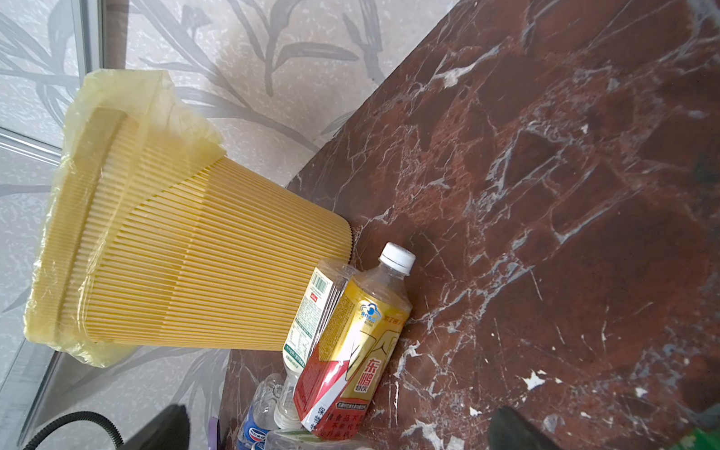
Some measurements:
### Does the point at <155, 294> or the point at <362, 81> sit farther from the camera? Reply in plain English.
I think the point at <362, 81>.

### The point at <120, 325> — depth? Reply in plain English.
I'd estimate 28 centimetres.

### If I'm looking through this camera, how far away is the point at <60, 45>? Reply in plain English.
It's 47 centimetres away.

